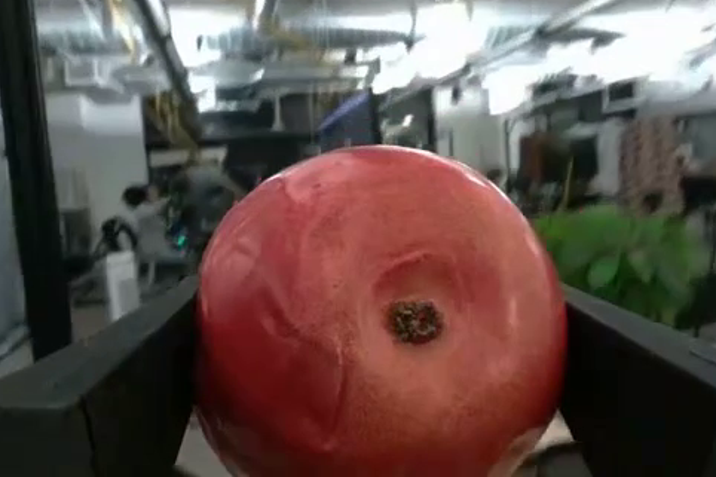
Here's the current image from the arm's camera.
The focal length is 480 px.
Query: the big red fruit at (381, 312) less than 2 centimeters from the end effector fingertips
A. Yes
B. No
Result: B
